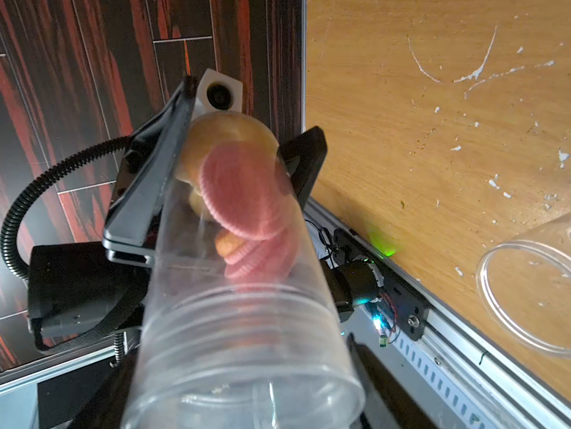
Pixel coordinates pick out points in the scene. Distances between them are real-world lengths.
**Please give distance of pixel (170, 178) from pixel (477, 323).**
15.7 inches

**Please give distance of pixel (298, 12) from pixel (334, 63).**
7.6 inches

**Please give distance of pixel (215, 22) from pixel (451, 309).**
22.3 inches

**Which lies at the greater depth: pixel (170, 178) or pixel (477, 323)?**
pixel (477, 323)

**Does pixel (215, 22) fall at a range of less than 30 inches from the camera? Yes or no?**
yes

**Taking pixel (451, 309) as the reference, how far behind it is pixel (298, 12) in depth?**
6.8 inches

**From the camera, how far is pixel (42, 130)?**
18.3 inches

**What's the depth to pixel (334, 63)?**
19.1 inches

